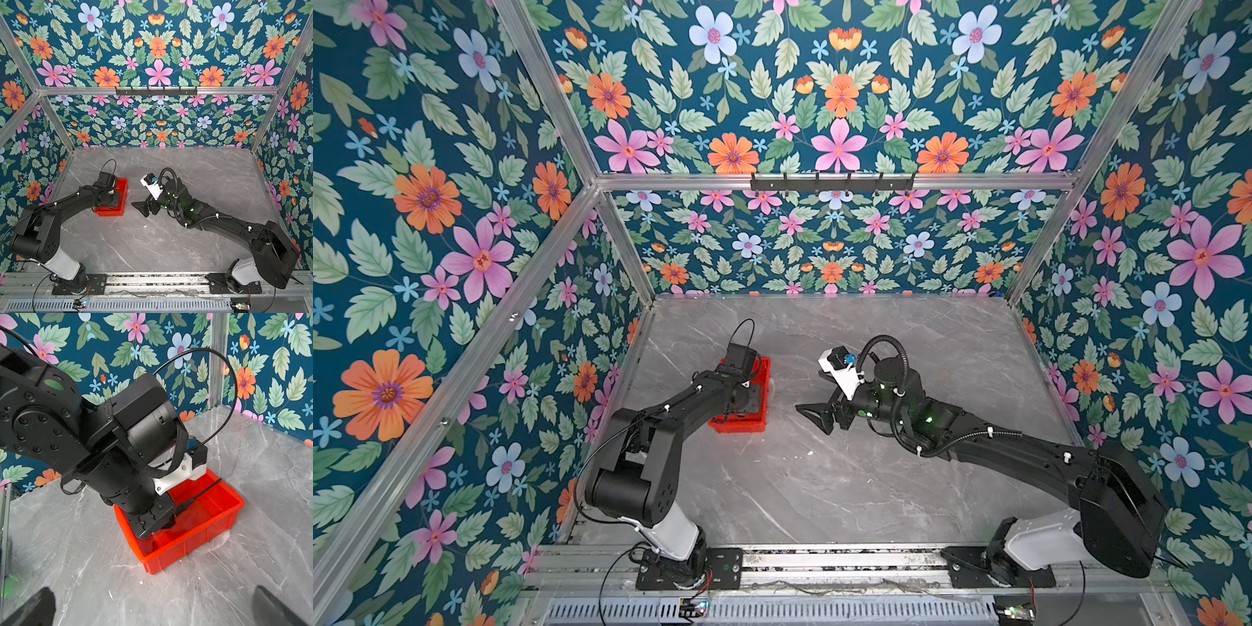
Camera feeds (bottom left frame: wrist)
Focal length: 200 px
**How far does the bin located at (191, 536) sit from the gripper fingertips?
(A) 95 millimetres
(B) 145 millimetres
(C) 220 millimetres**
(C)

